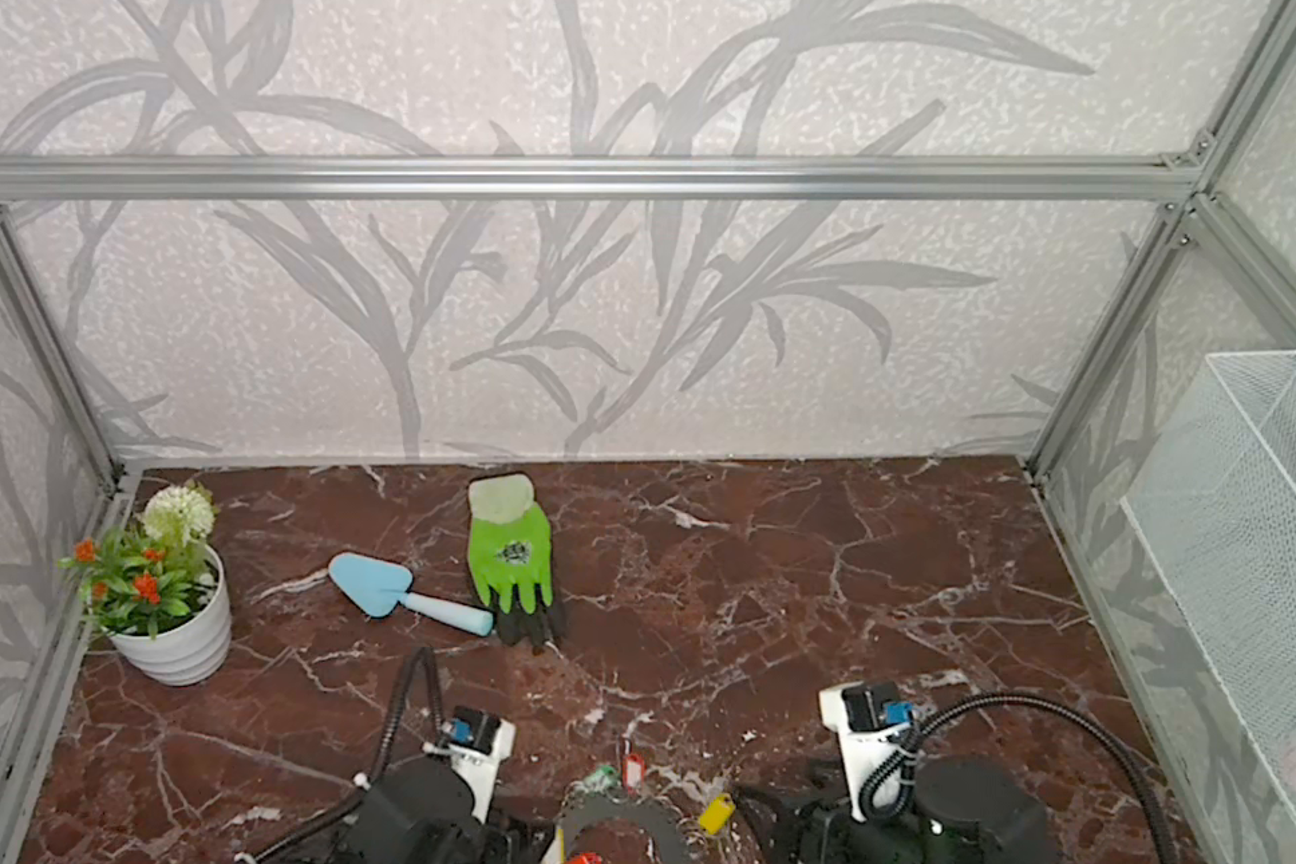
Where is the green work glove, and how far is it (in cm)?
(510, 543), 113.6 cm
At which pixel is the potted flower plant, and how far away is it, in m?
(154, 588), 0.918 m
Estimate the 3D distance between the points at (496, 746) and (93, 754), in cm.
47.8
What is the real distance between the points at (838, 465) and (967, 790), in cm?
70.3
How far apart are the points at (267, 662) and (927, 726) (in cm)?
67.4
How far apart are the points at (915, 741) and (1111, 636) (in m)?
0.62
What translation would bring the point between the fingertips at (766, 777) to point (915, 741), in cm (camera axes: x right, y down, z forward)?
7.1, -5.1, -11.9
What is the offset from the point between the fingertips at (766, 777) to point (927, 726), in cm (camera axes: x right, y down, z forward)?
8.1, -6.0, -11.5
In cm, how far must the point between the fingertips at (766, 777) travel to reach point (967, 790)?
20.6
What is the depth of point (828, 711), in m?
0.70
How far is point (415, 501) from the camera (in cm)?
120.2
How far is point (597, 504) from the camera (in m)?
1.20
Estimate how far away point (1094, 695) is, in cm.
102.8
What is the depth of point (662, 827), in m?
0.93
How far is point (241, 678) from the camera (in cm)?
104.2
